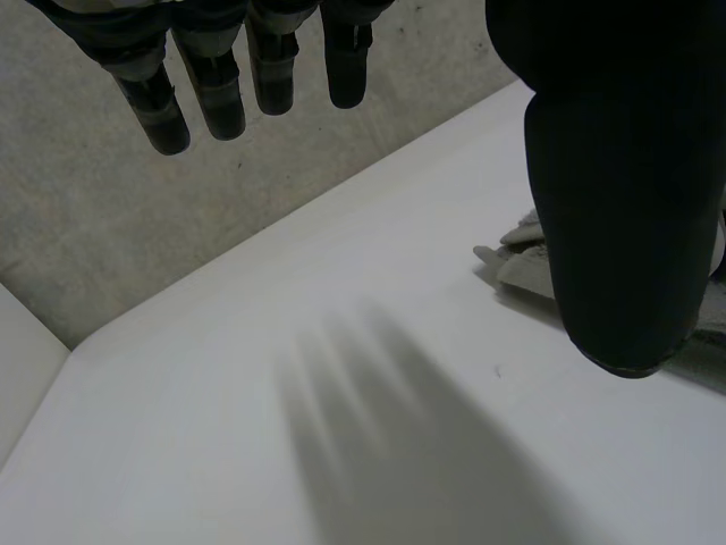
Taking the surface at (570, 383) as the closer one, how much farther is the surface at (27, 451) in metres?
0.223 m.
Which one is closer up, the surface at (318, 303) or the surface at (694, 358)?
That would be the surface at (694, 358).
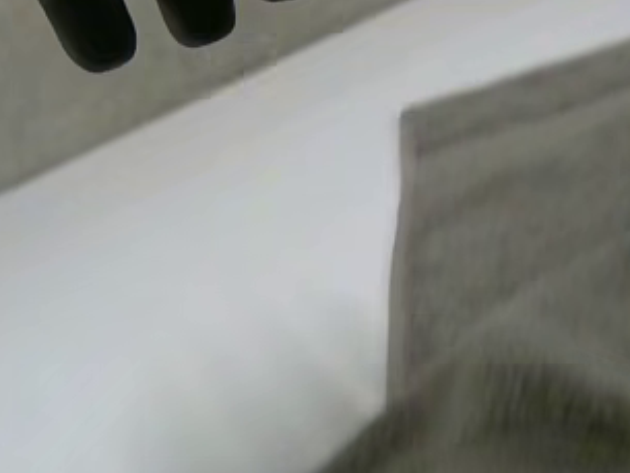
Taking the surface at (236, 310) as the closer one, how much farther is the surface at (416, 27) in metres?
0.292 m.
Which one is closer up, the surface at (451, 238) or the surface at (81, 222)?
That would be the surface at (451, 238).
